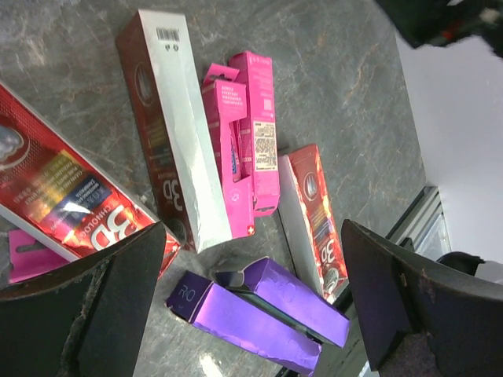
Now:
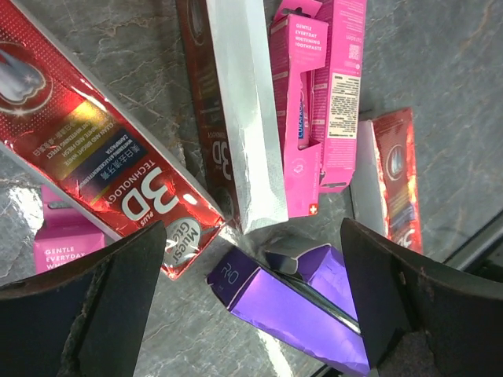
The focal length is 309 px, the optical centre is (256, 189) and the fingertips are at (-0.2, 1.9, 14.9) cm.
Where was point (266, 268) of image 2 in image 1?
[218, 284]
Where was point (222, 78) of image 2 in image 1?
[170, 130]
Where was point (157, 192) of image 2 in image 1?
[121, 225]
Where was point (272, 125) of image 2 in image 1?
[212, 163]
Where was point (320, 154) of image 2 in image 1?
[251, 184]
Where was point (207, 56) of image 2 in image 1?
[156, 114]
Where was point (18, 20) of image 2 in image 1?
[3, 95]
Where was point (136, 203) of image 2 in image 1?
[103, 236]
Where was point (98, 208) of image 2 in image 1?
[71, 244]
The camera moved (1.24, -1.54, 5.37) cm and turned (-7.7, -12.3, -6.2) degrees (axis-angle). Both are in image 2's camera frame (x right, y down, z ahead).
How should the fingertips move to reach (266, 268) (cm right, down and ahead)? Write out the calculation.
Same point in image 1: (218, 284)
Lens distortion: small
Corrected for the turn = (218, 284) rotated by (7.7, 12.3, 6.2) degrees = (277, 239)
Disparity in y = 239 − 268 = -29 px
Pixels from centre = 239 − 189 = 50 px
Depth = (focal length × move down − pixels from centre × move ahead) / disparity = (309 × (-1.54) − 50 × 5.37) / (-29) = (-475.86 − 268.5) / (-29) = -744.36 / (-29) = 25.7 cm
Right of the camera = (x − centre x) × depth / focal length = (266 − 256) × 25.7 / 309 = 0.8 cm
Down from the camera = (y − centre y) × depth / focal length = (268 − 189) × 25.7 / 309 = 6.6 cm
From the fingertips = (right, down, depth) − fingertips = (0.8, 6.6, 25.7) − (-0.2, 1.9, 14.9) = (1.0, 4.7, 10.8) cm
Between the fingers? no
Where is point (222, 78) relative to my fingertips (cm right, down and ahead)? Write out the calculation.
Same point in image 1: (170, 130)
Lens distortion: small
Corrected for the turn = (170, 130) rotated by (7.7, 12.3, 6.2) degrees = (246, 83)
Disparity in x = 246 − 222 = 24 px
Pixels from centre = 246 − 256 = -10 px
Depth = (focal length × move right − pixels from centre × move ahead) / disparity = (309 × 1.24 − (-10) × 5.37) / 24 = (383.16 − (-53.7)) / 24 = 436.86 / 24 = 18.2 cm
Right of the camera = (x − centre x) × depth / focal length = (222 − 256) × 18.2 / 309 = -2.0 cm
Down from the camera = (y − centre y) × depth / focal length = (78 − 189) × 18.2 / 309 = -6.5 cm
From the fingertips = (right, down, depth) − fingertips = (-2.0, -6.5, 18.2) − (-0.2, 1.9, 14.9) = (-1.8, -8.4, 3.3) cm
Between the fingers? no
